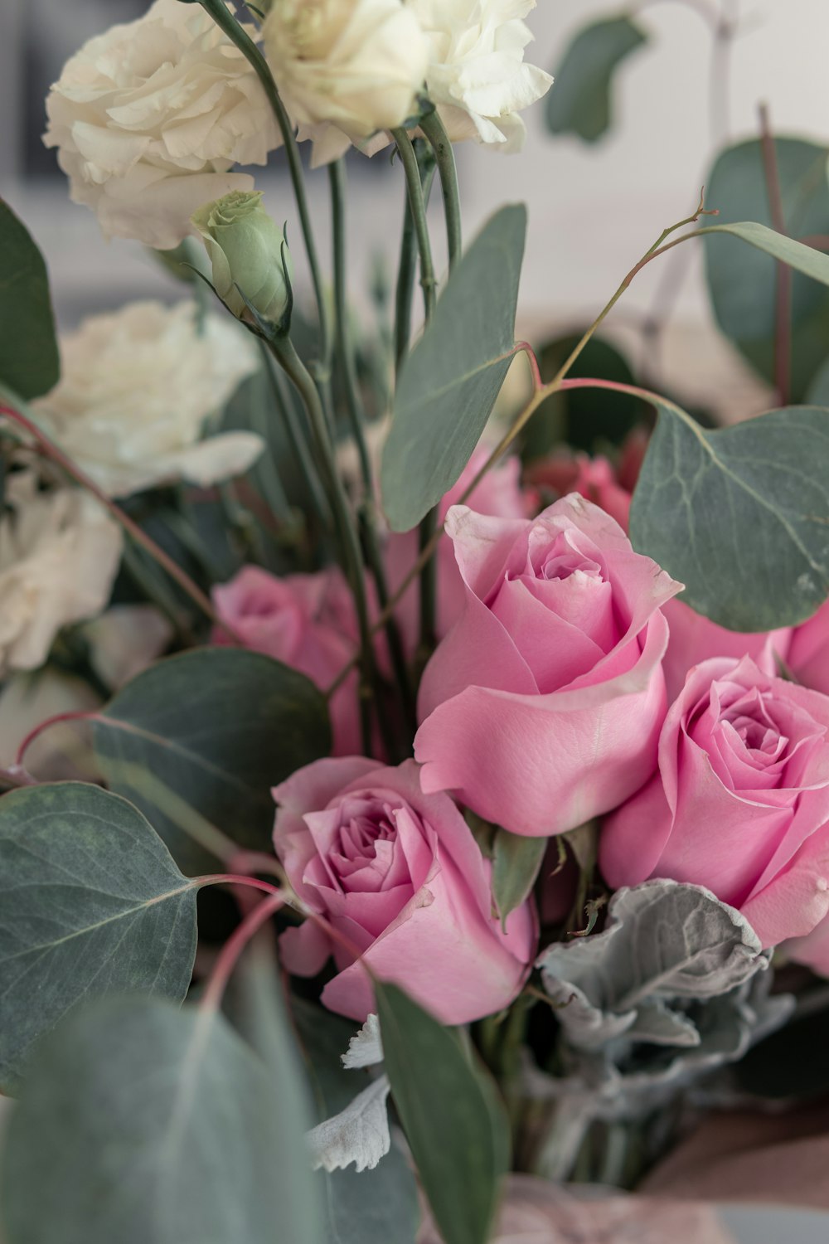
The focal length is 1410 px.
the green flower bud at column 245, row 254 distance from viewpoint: 24 cm
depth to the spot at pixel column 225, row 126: 25 cm
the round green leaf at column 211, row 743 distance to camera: 30 cm
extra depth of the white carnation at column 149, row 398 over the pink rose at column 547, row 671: 10 cm
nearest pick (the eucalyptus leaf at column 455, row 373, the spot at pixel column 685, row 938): the eucalyptus leaf at column 455, row 373
